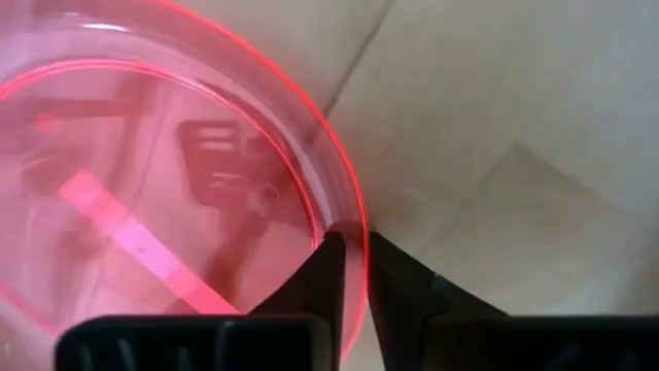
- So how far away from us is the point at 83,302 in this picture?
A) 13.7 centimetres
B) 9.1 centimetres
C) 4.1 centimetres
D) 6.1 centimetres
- A
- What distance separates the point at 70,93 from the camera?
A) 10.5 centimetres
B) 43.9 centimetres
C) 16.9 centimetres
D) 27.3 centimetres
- A
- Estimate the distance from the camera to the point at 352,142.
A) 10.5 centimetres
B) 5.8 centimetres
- A
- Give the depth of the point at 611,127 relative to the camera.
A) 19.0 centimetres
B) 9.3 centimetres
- B
